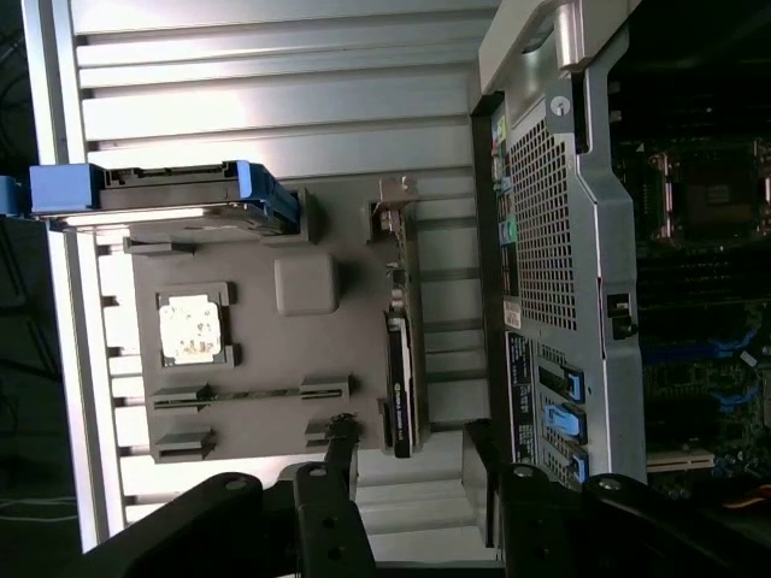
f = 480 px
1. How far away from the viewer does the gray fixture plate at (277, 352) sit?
I'd estimate 0.363 m.
